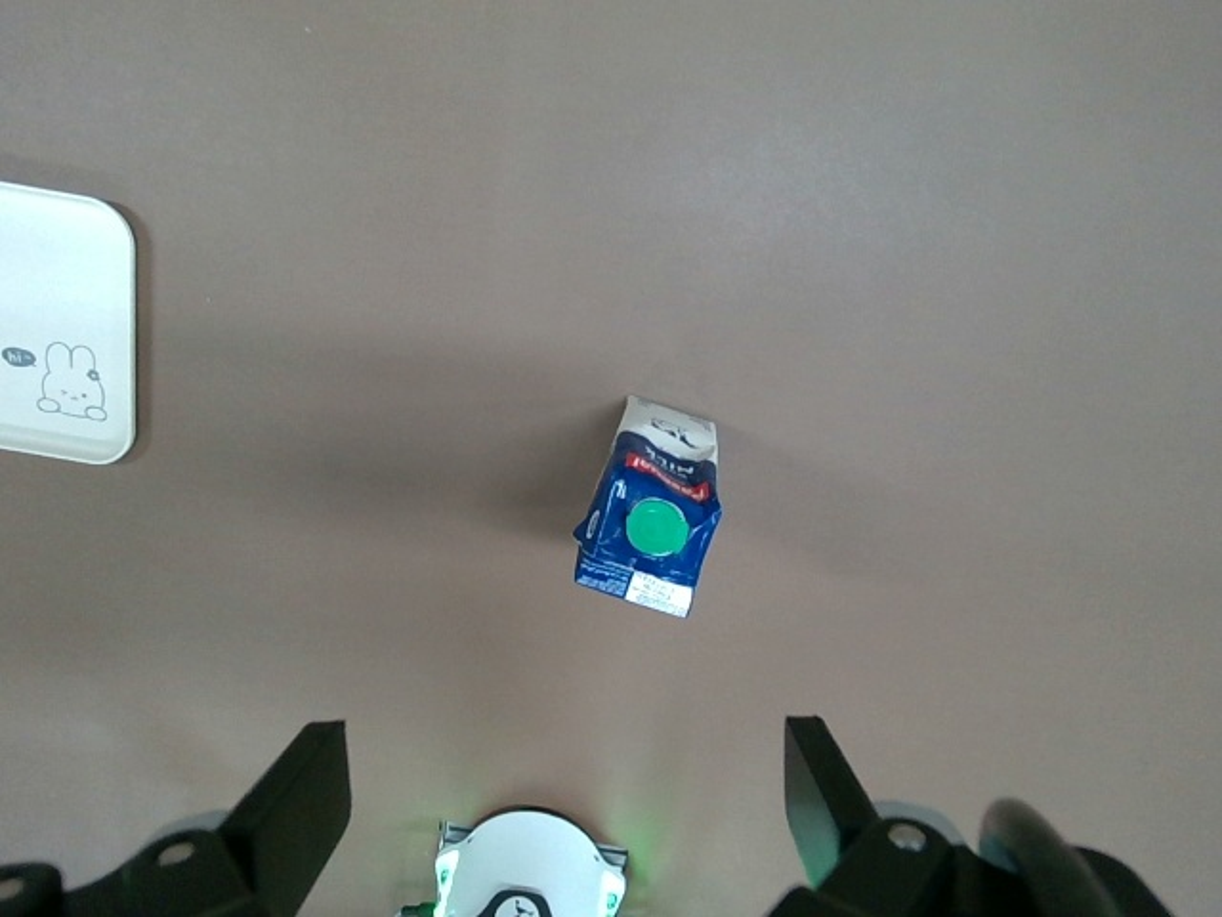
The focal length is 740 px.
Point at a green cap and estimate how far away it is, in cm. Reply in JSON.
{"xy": [659, 530], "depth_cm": 41.7}
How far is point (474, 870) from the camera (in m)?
0.675
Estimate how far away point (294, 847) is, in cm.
12.4
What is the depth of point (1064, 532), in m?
0.620
